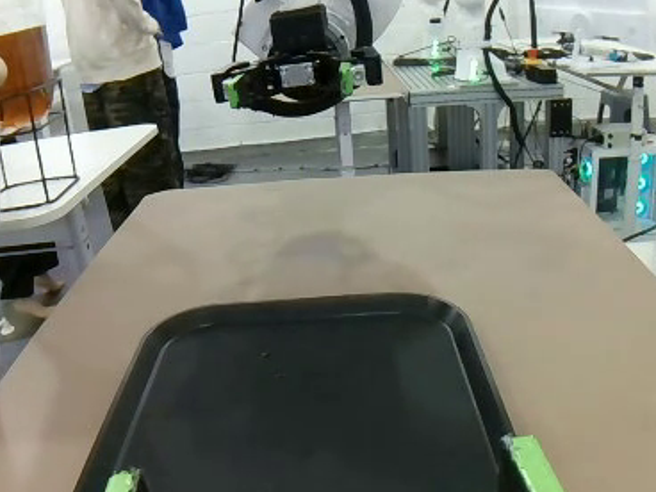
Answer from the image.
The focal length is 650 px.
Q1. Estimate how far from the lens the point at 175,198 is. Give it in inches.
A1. I'd say 35.1 inches.

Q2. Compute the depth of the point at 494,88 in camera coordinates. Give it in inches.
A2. 85.5 inches.

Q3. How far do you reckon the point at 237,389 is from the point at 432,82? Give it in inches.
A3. My estimate is 79.9 inches.

